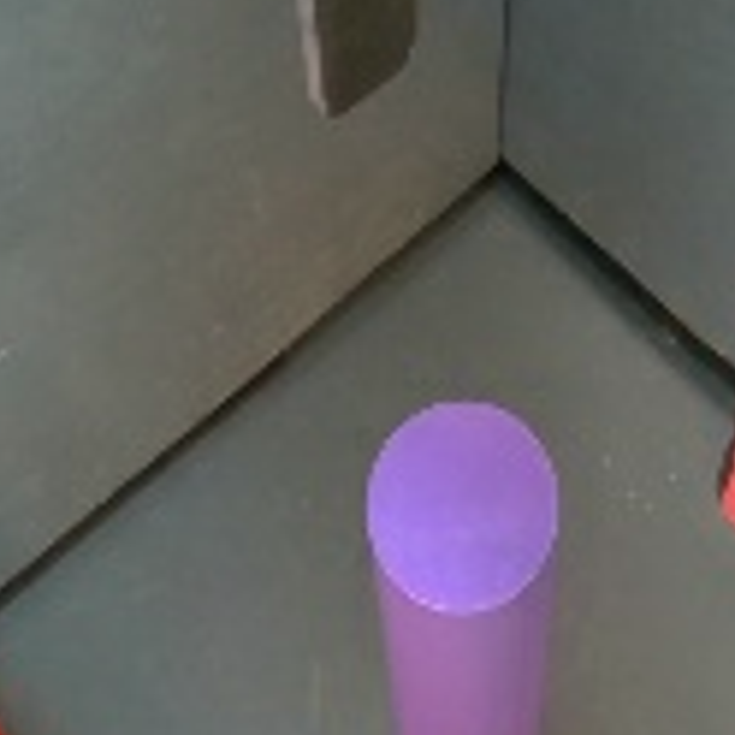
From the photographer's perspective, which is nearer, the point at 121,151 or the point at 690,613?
the point at 690,613

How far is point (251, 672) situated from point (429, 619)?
173 mm

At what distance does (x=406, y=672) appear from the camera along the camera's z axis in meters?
0.167

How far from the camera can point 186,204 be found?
0.352m

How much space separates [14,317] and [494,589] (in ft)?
0.760

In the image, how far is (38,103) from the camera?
1.086ft

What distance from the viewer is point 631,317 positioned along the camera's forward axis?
0.372 m

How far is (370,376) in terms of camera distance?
368 mm

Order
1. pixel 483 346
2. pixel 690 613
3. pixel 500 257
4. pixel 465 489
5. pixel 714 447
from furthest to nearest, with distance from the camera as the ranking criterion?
pixel 500 257
pixel 483 346
pixel 714 447
pixel 690 613
pixel 465 489

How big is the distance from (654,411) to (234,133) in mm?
178

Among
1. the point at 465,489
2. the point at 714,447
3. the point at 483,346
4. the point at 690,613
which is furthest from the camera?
the point at 483,346

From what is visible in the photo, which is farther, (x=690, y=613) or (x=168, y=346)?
(x=168, y=346)

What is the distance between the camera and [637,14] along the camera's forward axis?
371mm

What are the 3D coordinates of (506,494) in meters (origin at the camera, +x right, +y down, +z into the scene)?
(0.024, 0.016, 0.154)

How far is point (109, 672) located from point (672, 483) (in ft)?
0.662

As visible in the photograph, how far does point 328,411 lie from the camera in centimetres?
36.0

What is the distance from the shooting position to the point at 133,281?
0.344m

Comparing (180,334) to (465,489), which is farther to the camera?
(180,334)

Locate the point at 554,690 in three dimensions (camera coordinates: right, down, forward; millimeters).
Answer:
(61, 79, 295)

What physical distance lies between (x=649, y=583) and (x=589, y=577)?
2.1 centimetres

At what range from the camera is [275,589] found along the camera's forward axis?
0.324 metres

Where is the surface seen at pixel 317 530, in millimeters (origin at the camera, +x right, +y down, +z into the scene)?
(-17, 44, 335)

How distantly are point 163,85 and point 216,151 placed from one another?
0.082 feet
